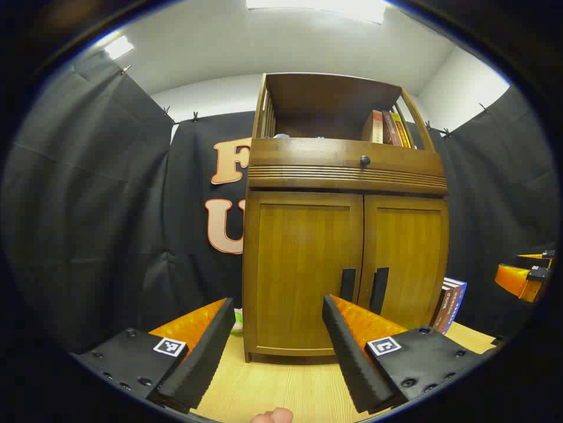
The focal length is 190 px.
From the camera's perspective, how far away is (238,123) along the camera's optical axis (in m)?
1.06

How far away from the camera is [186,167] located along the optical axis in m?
0.98

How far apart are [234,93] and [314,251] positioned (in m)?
1.85

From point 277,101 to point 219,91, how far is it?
123.9 centimetres

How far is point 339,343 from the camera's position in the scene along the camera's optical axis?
0.09 m

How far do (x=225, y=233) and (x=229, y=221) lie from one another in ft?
0.23

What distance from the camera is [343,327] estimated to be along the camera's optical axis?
0.09m

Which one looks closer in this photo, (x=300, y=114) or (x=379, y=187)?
(x=379, y=187)

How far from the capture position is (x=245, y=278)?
0.41 meters

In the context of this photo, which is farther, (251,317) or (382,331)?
(251,317)

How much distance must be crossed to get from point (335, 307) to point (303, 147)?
42.5 centimetres

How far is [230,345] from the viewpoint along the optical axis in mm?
501

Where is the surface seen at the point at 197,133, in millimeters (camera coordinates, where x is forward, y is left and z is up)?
(1036, 541, 577)

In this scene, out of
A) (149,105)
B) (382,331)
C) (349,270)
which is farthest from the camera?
(149,105)

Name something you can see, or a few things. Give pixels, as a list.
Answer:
- light wooden table (278, 388)

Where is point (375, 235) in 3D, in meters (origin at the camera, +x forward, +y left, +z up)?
(0.426, -0.235, -0.068)

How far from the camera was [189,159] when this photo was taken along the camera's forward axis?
99.1 cm

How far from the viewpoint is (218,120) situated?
1.07m
